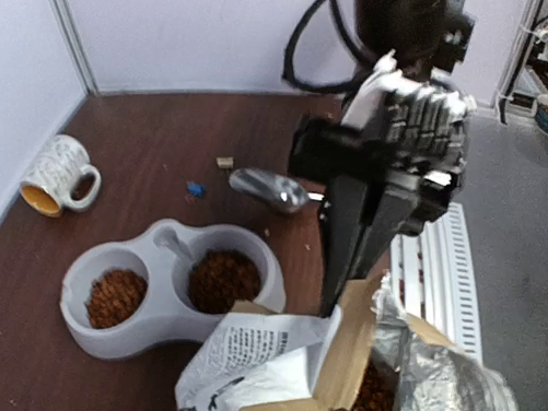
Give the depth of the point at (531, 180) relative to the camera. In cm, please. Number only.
59.7
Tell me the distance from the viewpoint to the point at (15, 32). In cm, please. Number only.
58.6
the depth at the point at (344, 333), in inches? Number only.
6.6
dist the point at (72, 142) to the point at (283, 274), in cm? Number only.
43.6
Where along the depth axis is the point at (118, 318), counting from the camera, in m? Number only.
0.435
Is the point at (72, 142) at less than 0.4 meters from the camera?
no
